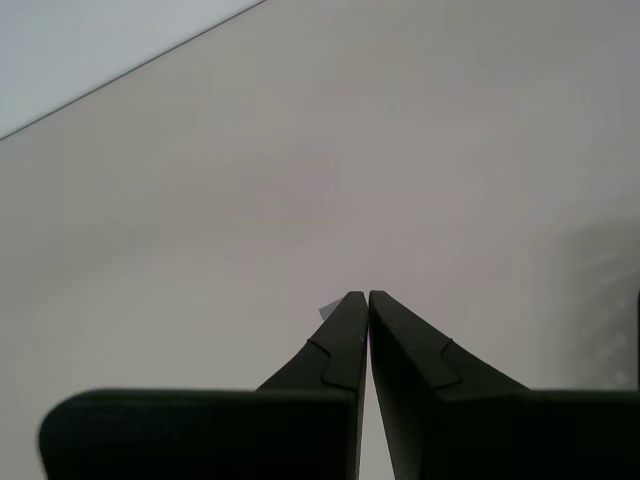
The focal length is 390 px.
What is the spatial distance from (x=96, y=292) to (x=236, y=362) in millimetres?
132

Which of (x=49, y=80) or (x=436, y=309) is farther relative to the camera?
(x=49, y=80)

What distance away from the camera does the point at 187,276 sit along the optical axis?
0.307 metres

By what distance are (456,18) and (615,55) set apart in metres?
0.115

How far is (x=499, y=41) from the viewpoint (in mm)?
292

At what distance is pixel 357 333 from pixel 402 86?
0.268 meters

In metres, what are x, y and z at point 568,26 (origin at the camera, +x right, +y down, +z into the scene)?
(0.177, -0.160, 0.286)

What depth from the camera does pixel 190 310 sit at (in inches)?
11.95

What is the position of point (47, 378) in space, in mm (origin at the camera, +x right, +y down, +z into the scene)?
(-228, 109, 315)

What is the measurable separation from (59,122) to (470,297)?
0.375 m

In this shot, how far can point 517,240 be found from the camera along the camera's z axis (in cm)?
27.1

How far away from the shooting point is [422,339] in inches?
2.91

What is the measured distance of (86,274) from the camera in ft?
1.054

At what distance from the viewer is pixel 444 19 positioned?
302 millimetres

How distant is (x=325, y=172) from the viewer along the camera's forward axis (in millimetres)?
301

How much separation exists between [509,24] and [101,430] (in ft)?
1.158

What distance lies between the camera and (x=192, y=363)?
298 millimetres

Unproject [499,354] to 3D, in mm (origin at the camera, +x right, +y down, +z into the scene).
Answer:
(116, 75, 264)

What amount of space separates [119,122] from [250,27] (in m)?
0.139
